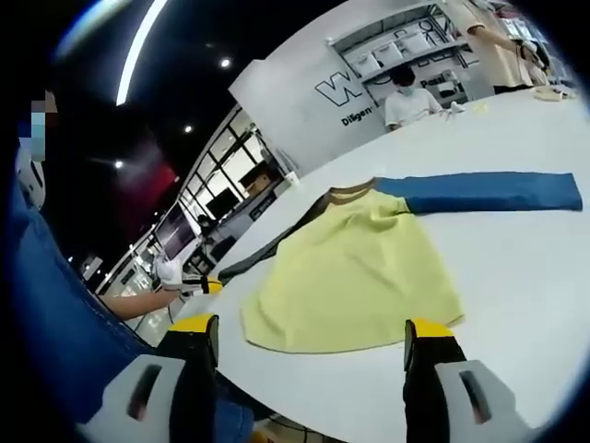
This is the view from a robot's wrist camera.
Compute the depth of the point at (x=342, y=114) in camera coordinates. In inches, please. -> 94.8 in
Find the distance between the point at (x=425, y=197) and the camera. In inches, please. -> 10.1 in
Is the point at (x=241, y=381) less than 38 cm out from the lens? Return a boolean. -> true
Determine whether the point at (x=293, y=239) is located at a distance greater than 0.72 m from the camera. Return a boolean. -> false
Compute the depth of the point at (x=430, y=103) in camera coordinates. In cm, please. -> 113.1 cm
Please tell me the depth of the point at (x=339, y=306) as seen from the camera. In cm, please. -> 22.9 cm
